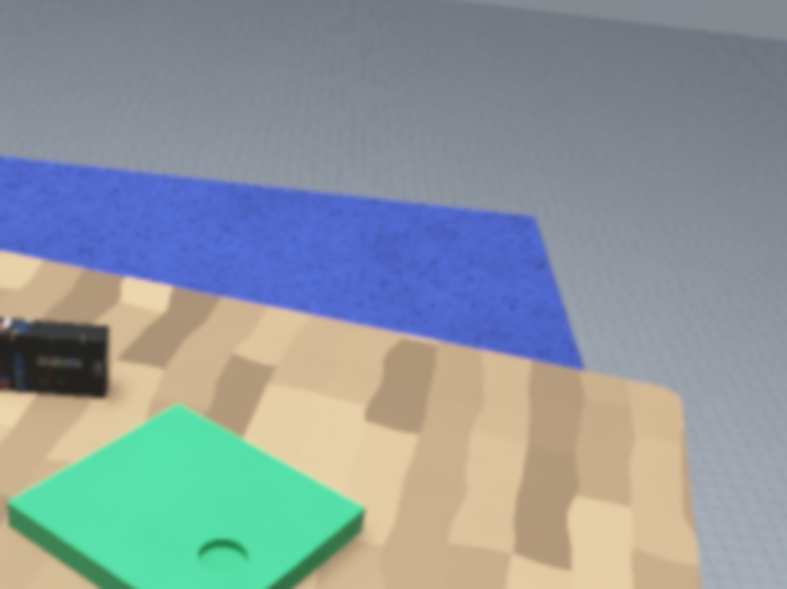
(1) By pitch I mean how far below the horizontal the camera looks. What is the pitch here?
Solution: 28°
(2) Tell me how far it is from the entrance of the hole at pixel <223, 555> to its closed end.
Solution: 0.5 centimeters
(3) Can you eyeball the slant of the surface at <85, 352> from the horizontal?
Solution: 88°
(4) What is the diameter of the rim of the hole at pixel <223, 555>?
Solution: 2.0 centimeters
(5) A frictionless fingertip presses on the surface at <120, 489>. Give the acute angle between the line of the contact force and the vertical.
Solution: 0°
